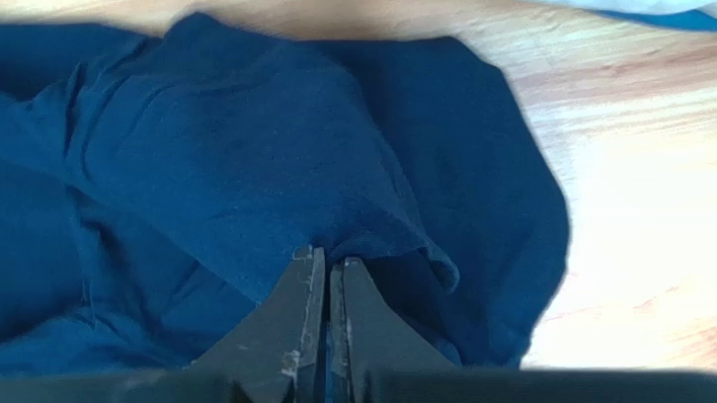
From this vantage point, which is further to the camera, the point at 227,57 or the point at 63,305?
the point at 63,305

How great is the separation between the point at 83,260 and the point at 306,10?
0.16m

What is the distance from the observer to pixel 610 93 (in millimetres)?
279

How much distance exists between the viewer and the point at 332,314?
4.24 inches

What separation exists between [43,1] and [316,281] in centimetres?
24.4

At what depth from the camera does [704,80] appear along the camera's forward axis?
275 mm

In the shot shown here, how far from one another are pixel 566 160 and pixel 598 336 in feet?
0.28

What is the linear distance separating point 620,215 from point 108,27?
0.25 m

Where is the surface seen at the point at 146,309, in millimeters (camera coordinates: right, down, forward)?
(-102, 52, 301)

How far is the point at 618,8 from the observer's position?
22.8cm

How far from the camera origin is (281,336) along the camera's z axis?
0.09m

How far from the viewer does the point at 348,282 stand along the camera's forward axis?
120 millimetres

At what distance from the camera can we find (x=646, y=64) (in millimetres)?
276

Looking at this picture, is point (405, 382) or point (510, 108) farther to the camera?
point (510, 108)

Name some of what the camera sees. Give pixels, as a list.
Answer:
- navy cloth (228,152)

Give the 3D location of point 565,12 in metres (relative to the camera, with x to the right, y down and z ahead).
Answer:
(0.088, -0.081, 0.274)

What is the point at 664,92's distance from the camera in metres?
0.28

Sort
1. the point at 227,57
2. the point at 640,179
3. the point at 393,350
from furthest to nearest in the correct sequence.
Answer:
the point at 640,179 > the point at 227,57 > the point at 393,350
